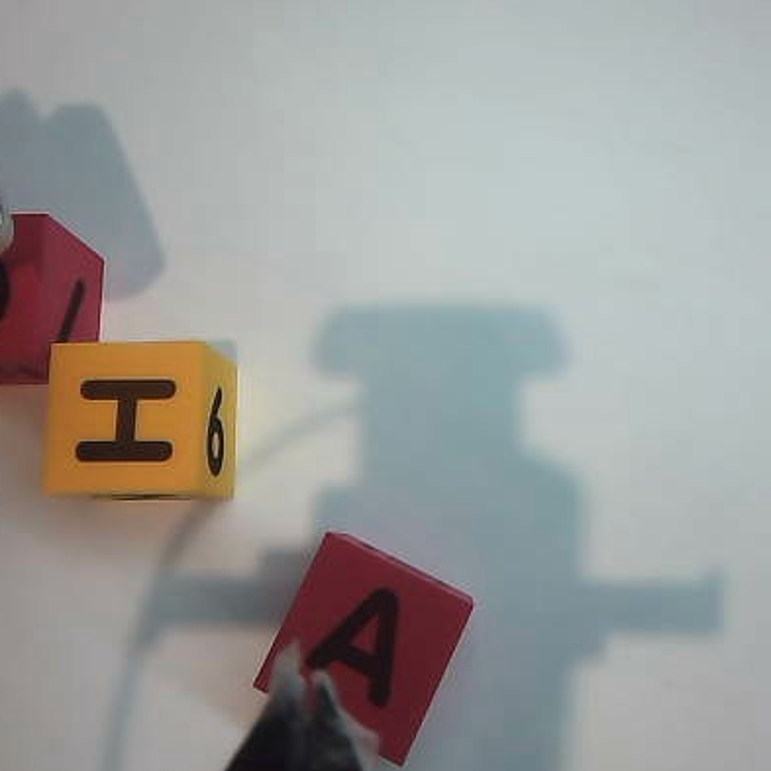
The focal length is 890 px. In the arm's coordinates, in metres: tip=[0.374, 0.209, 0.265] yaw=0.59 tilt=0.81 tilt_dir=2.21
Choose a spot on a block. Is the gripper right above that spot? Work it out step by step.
Block: pixel (375, 644)
Going straight down, the gripper lands at: (400, 633)
Gap right in the picture ≈ -0.007 m
Gap up in the picture ≈ -0.004 m
Picture right, in the arm's axes = (cos(yaw), sin(yaw)) = (cos(0.59), sin(0.59)) = (0.831, 0.556)
Picture up, in the arm's axes = (-sin(yaw), cos(yaw)) = (-0.556, 0.831)
Move = gap right × picture right + gap up × picture up = -0.007 × (0.831, 0.556) + (-0.004) × (-0.556, 0.831) = (-0.004, -0.007) m
New position = tip + move = (0.374, 0.209) + (-0.004, -0.007) = (0.370, 0.202) m
Distance to move = √((-0.004)² + (-0.007)²) = 0.008 m
Lined up (within 0.02 m)? 0.008 < 0.02, so yes
